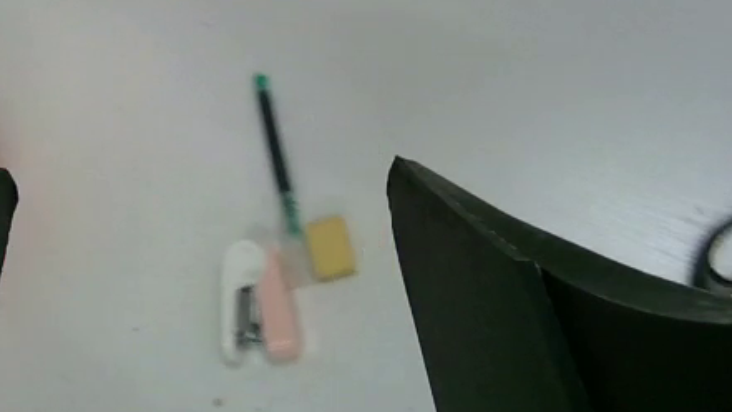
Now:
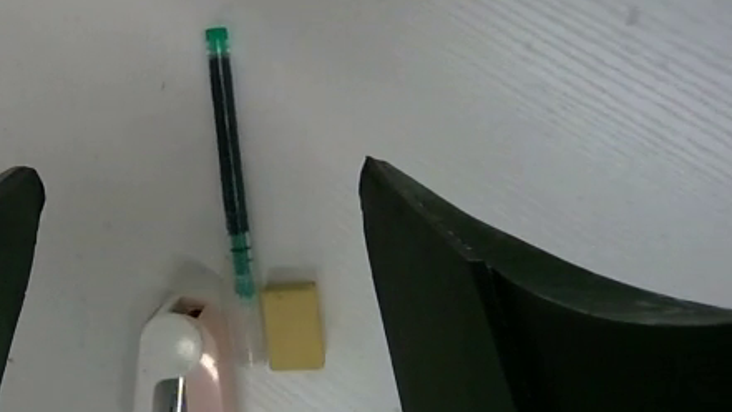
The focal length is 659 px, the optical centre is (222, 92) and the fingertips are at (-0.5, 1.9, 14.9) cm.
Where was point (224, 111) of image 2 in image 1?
[269, 121]
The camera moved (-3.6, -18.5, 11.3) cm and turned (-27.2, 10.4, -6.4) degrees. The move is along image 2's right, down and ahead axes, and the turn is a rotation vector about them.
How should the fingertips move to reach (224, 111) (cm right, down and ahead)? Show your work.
Match in image 1: (269, 121)
Lens distortion: small
With the camera's turn undone = (269, 121) rotated by (27.2, -10.4, 6.4) degrees = (161, -213)
Parallax in y = -213 - 111 = -324 px
Pixels from centre = -213 - 92 = -305 px
Depth = (focal length * move down - pixels from centre * move ahead) / parallax = (659 * (-18.5) - (-305) * 11.3) / (-324) = (-12191.5 - (-3446.5)) / (-324) = -8745 / (-324) = 27.0 cm
Right of the camera = (x - centre x) * depth / focal length = (224 - 222) * 27.0 / 659 = 0.1 cm
Down from the camera = (y - centre y) * depth / focal length = (111 - 92) * 27.0 / 659 = 0.8 cm
From the fingertips = (right, down, depth) - fingertips = (0.1, 0.8, 27.0) - (-0.5, 1.9, 14.9) = (0.6, -1.1, 12.1) cm
Would closing now pinch that exact spot? no
